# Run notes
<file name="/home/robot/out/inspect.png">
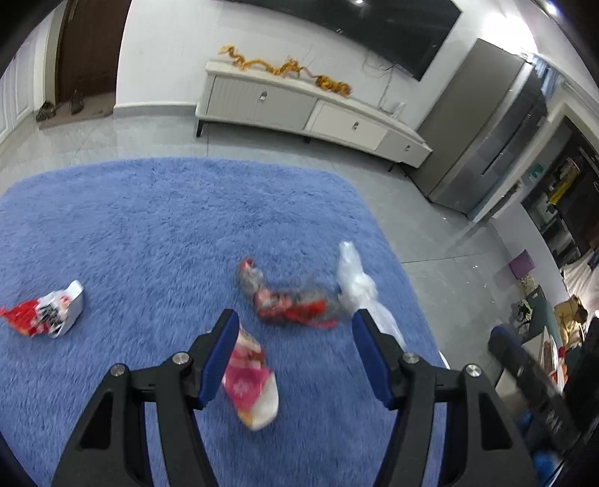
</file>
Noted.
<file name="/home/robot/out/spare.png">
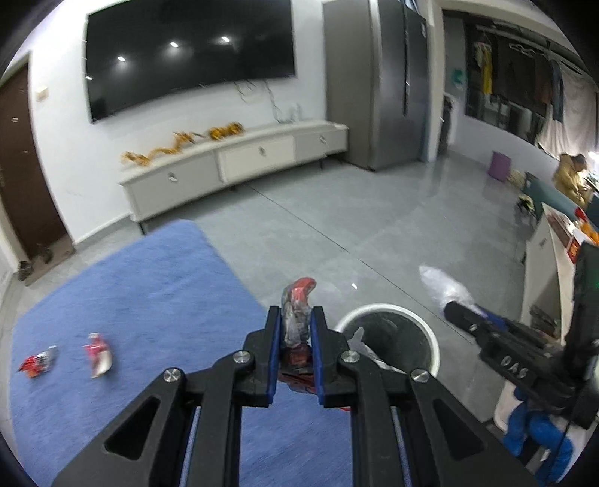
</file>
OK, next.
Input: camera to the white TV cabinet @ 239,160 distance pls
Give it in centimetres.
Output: 142.3 centimeters.
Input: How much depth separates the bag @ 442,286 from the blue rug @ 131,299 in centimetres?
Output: 11.1 centimeters.
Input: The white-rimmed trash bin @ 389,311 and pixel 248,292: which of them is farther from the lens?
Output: The white-rimmed trash bin @ 389,311.
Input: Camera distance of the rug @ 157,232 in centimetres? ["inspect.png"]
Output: 19.2 centimeters.
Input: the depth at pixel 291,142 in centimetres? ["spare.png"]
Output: 158.2 centimeters.
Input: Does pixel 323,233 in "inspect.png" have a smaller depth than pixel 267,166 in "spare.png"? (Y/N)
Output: Y.
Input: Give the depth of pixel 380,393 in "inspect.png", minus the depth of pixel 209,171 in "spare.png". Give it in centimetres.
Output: -126.0 centimeters.
